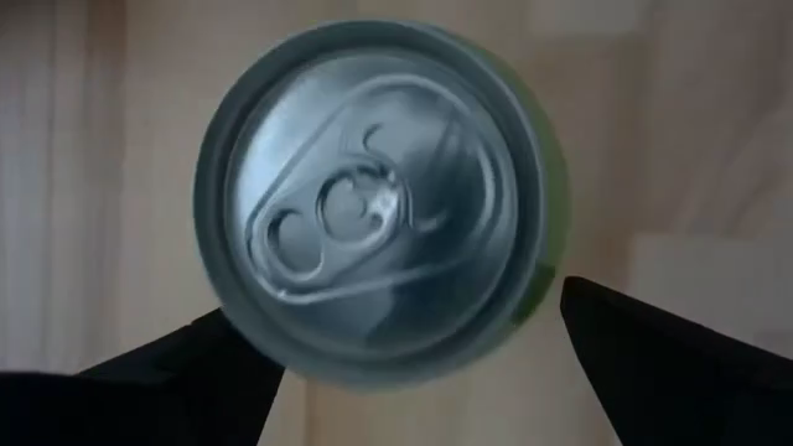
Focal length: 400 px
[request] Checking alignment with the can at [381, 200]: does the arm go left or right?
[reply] left
